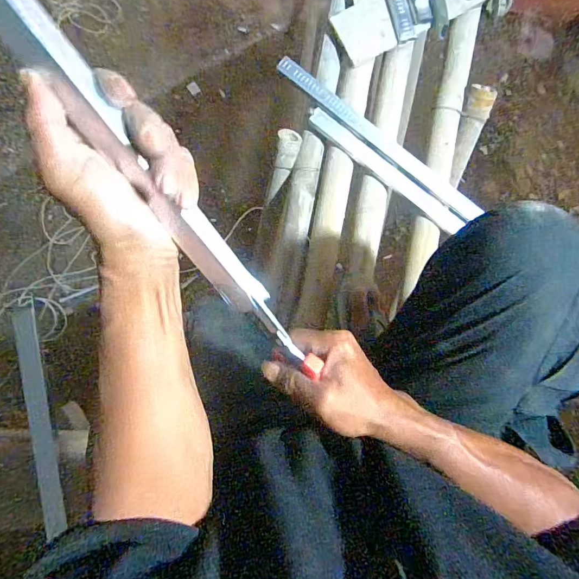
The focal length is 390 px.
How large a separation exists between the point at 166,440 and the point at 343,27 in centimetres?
74.0

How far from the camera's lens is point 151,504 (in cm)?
27.7

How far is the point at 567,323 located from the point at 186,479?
1.093 feet

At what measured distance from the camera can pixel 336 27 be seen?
699mm

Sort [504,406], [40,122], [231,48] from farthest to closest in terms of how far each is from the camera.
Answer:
[231,48]
[504,406]
[40,122]

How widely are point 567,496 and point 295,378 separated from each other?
0.254 meters

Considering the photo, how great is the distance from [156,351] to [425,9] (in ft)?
2.549

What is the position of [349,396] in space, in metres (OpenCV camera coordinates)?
(0.049, 0.087, 0.310)

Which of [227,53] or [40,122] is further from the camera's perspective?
[227,53]

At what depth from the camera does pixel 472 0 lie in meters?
0.716

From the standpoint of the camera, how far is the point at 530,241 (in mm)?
316

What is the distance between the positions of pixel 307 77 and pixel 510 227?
504 millimetres

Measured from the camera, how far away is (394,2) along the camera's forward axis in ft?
2.313

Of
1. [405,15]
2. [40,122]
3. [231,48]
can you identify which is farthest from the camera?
[231,48]

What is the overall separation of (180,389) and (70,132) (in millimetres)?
188

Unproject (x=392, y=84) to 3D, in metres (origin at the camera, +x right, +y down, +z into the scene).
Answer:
(0.196, -0.387, 0.724)

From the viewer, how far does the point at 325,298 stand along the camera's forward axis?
0.659 m

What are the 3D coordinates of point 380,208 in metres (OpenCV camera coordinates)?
(0.168, -0.148, 0.699)

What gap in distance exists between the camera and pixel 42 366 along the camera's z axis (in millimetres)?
585

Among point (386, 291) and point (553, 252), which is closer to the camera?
point (553, 252)

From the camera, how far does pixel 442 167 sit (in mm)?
715

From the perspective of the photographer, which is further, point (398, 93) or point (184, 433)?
point (398, 93)

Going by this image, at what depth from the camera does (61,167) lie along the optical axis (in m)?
0.232
